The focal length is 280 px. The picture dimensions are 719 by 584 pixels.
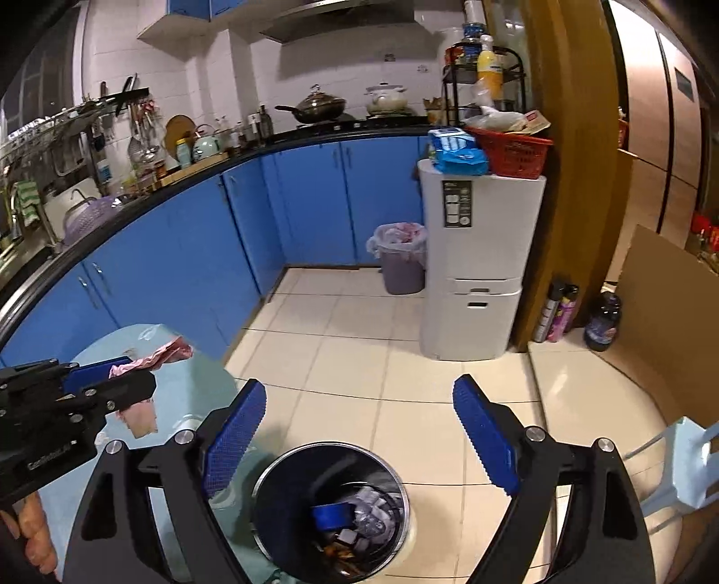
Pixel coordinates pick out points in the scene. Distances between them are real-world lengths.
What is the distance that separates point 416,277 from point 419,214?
1.082 ft

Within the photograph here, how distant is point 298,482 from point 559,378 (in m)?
0.95

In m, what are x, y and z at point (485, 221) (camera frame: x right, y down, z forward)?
(0.339, -0.224, 0.666)

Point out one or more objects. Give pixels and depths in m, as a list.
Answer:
- black bin (330, 512): 0.417 m

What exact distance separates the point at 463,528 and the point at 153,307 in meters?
1.16

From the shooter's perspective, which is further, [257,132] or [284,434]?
[257,132]

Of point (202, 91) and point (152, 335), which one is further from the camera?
point (202, 91)

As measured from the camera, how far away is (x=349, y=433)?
83.8cm

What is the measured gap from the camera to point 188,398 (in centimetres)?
28.5

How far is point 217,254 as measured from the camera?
3.470ft

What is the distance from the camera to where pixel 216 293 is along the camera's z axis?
1.06 metres

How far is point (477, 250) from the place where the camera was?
0.73m

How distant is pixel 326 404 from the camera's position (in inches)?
36.88

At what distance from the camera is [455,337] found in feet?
3.11

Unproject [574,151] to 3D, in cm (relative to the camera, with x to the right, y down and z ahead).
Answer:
(60.3, -43.1, 50.7)

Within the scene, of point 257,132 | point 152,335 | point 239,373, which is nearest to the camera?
point 152,335

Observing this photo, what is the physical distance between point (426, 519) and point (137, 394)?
2.556 feet

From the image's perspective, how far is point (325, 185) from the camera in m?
1.32
